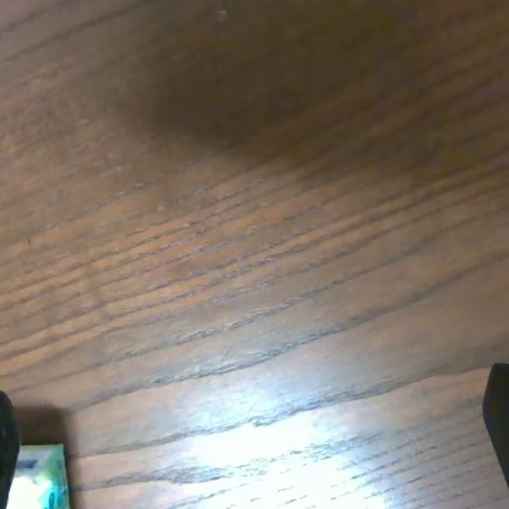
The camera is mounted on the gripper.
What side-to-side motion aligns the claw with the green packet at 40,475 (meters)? 0.077 m left
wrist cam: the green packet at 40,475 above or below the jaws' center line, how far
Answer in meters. 0.083 m down
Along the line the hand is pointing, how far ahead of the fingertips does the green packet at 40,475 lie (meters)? 0.054 m
